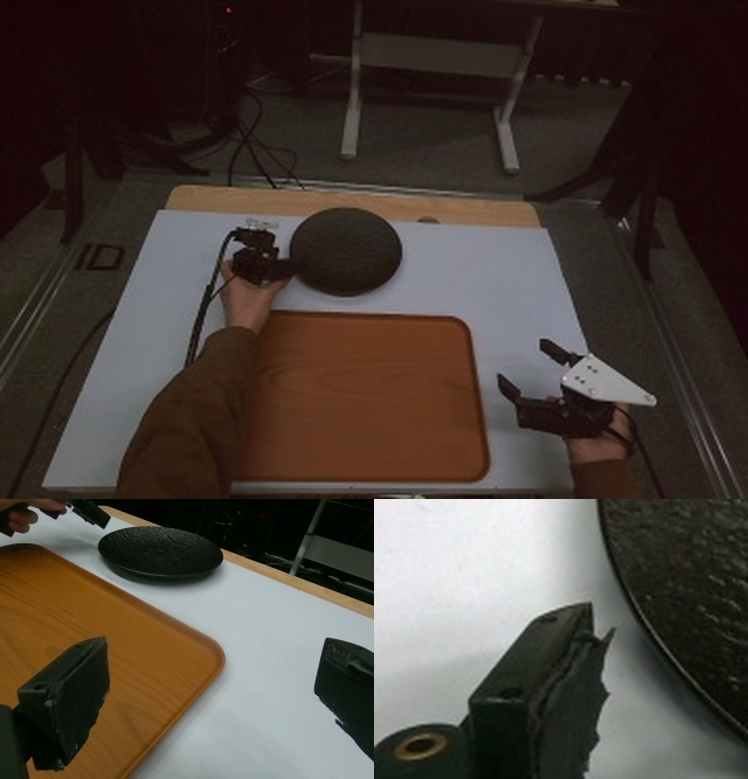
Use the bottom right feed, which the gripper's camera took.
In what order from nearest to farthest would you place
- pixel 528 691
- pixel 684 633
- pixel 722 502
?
pixel 528 691, pixel 684 633, pixel 722 502

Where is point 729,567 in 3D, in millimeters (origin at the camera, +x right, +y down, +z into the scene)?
(49, -21, 152)

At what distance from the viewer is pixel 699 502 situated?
0.533ft

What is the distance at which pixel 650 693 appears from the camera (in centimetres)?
14.7

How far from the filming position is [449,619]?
6.26 inches

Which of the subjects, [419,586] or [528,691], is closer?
[528,691]

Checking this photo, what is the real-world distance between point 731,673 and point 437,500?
0.355 feet

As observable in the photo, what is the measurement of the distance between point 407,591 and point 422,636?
0.051 feet

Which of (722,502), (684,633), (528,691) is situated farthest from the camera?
(722,502)

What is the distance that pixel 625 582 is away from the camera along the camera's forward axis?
0.139m

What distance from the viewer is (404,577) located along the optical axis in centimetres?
16.6

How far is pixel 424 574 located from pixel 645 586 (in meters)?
0.065

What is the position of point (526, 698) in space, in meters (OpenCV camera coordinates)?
(-0.004, 0.008, 0.073)

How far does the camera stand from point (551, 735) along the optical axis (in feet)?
0.256

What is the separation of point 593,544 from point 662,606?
0.043 meters

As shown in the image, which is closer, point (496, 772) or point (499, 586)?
point (496, 772)

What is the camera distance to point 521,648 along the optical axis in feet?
0.291

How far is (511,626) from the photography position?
0.158 meters

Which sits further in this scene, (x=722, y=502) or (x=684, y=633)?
(x=722, y=502)

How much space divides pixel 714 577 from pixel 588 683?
0.073 m

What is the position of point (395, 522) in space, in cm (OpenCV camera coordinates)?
(-4.8, -3.5, 17.6)

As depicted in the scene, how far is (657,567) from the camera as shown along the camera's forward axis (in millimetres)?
146

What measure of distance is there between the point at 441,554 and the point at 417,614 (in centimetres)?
2.1
